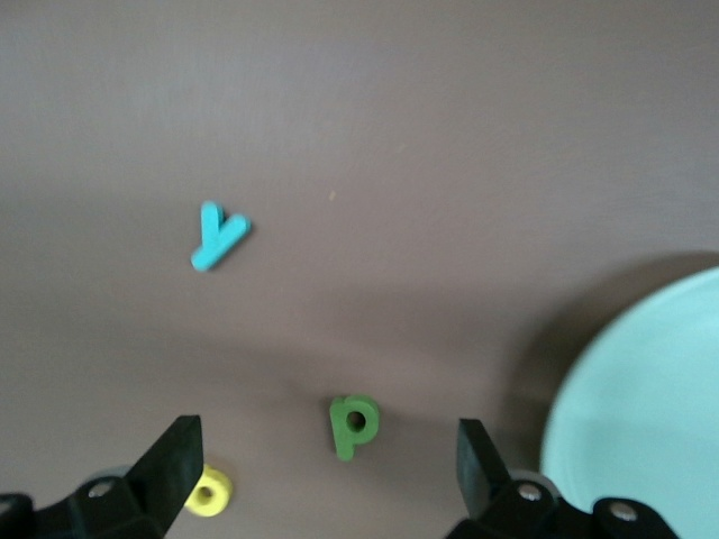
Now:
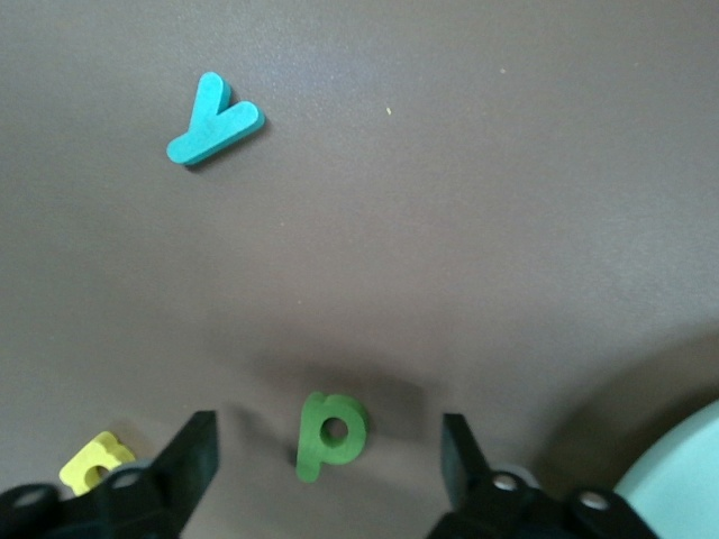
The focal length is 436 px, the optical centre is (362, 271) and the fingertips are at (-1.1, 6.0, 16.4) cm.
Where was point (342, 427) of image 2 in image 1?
[361, 417]
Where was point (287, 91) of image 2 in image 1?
[261, 202]
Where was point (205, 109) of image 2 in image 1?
[209, 228]
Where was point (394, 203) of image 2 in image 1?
[354, 255]
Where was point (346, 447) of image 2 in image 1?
[367, 430]
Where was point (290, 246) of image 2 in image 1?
[290, 302]
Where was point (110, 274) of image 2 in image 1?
[174, 353]
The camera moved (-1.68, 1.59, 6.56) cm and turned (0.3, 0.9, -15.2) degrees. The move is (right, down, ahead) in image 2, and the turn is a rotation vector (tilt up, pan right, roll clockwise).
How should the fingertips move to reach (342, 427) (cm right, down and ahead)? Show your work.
Same point in image 1: (361, 417)
Lens distortion: small
Corrected for the turn = (361, 417) rotated by (-0.3, -0.9, 15.2) degrees = (316, 413)
Shift in x = 316 - 342 = -26 px
Pixels from centre = 316 - 362 = -46 px
Depth = (focal length * move right - pixels from centre * move ahead) / shift = (436 * (-1.68) - (-46) * 6.56) / (-26) = (-732.48 - (-301.76)) / (-26) = -430.72 / (-26) = 16.6 cm
Right of the camera = (x - centre x) * depth / focal length = (342 - 362) * 16.6 / 436 = -0.8 cm
Down from the camera = (y - centre y) * depth / focal length = (427 - 271) * 16.6 / 436 = 5.9 cm
Offset = (right, down, depth) - fingertips = (-0.8, 5.9, 16.6) - (-1.1, 6.0, 16.4) = (0.3, -0.1, 0.2) cm
Between the fingers? yes
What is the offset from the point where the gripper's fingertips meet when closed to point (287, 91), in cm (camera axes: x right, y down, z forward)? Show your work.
Same point in image 1: (261, 202)
Lens distortion: small
Corrected for the turn = (261, 202) rotated by (-0.3, -0.9, 15.2) degrees = (275, 179)
Shift in y = 179 - 91 = 88 px
Pixels from centre = 179 - 271 = -92 px
Depth = (focal length * move down - pixels from centre * move ahead) / shift = (436 * 1.59 - (-92) * 6.56) / 88 = (693.24 - (-603.52)) / 88 = 1296.76 / 88 = 14.7 cm
Right of the camera = (x - centre x) * depth / focal length = (287 - 362) * 14.7 / 436 = -2.5 cm
Down from the camera = (y - centre y) * depth / focal length = (91 - 271) * 14.7 / 436 = -6.1 cm
Offset = (right, down, depth) - fingertips = (-2.5, -6.1, 14.7) - (-1.1, 6.0, 16.4) = (-1.4, -12.1, -1.7) cm
Between the fingers? no
